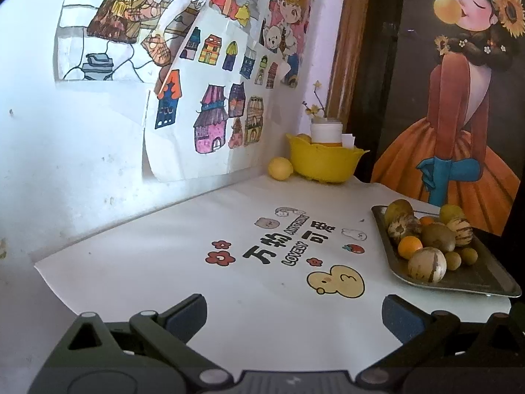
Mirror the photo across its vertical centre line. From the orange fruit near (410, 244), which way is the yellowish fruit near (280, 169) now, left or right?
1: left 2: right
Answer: 2
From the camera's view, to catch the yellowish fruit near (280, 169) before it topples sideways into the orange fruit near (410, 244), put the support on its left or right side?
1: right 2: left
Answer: 1
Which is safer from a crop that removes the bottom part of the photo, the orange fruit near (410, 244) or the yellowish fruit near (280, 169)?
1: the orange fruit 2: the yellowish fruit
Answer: 2
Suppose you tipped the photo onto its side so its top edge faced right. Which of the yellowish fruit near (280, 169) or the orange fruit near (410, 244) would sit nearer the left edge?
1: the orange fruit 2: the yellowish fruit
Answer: 1
